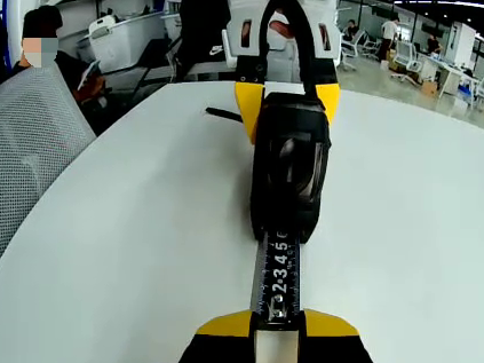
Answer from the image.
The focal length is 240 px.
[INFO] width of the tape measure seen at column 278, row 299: 2.2 cm
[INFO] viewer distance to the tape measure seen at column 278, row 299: 12.2 cm
